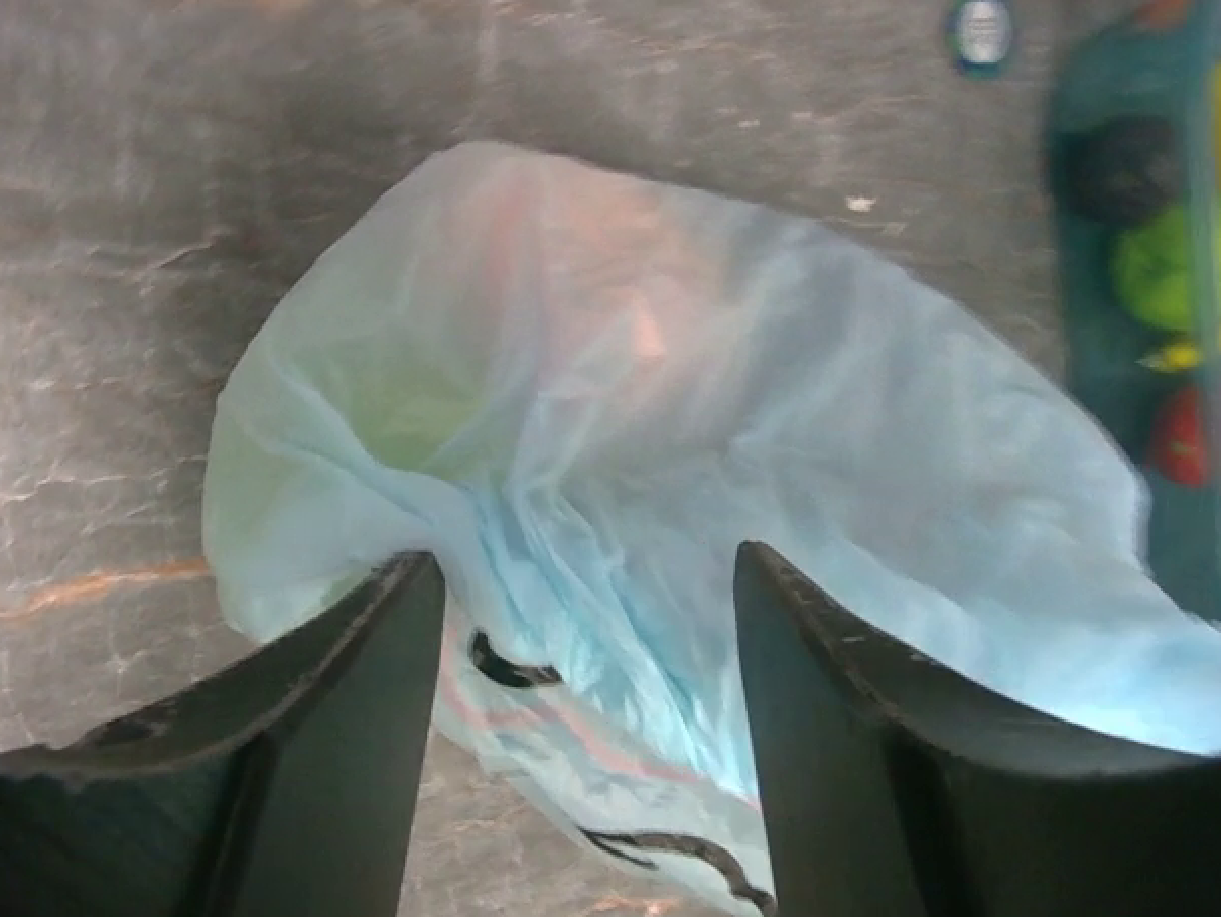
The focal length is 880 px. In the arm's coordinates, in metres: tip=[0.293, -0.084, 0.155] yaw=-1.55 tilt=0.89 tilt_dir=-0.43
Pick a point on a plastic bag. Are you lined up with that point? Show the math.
Plastic bag: at (595, 375)
Spot straight below the gripper: (491, 517)
Offset right in the image ~ 0.035 m
Offset up in the image ~ 0.029 m
Image right, in the arm's axes = (cos(yaw), sin(yaw)) = (cos(-1.55), sin(-1.55)) = (0.021, -1.000)
Image up, in the arm's axes = (-sin(yaw), cos(yaw)) = (1.000, 0.021)
Move = offset right * image right + offset up * image up = 0.035 * (0.021, -1.000) + 0.029 * (1.000, 0.021) = (0.030, -0.034) m
Target = tip + move = (0.293, -0.084) + (0.030, -0.034) = (0.323, -0.118) m
Distance to move = sqrt(0.030**2 + (-0.034)**2) = 0.045 m
Lined up (within 0.02 m)? 0.045 >= 0.02, so no
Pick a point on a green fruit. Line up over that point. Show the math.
Green fruit: at (1153, 246)
Spot straight below the gripper: (491, 517)
Offset right in the image ~ 0.364 m
Offset up in the image ~ 0.087 m
Image right, in the arm's axes = (cos(yaw), sin(yaw)) = (cos(-1.55), sin(-1.55)) = (0.021, -1.000)
Image up, in the arm's axes = (-sin(yaw), cos(yaw)) = (1.000, 0.021)
Move = offset right * image right + offset up * image up = 0.364 * (0.021, -1.000) + 0.087 * (1.000, 0.021) = (0.095, -0.362) m
Target = tip + move = (0.293, -0.084) + (0.095, -0.362) = (0.388, -0.446) m
Distance to move = sqrt(0.095**2 + (-0.362)**2) = 0.374 m
Lined up already (within 0.02 m)? 0.374 >= 0.02, so no
